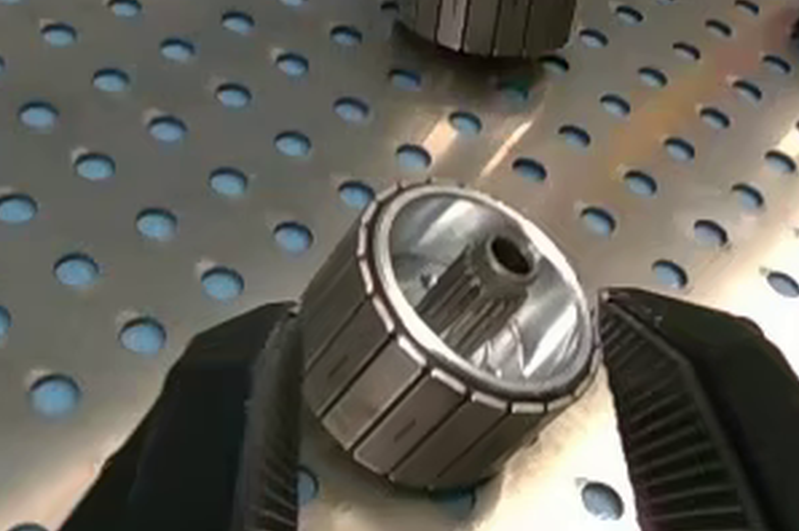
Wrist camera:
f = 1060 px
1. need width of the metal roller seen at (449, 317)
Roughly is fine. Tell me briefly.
Somewhere near 4 cm.
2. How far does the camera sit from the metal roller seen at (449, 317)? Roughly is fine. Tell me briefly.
Somewhere near 14 cm.
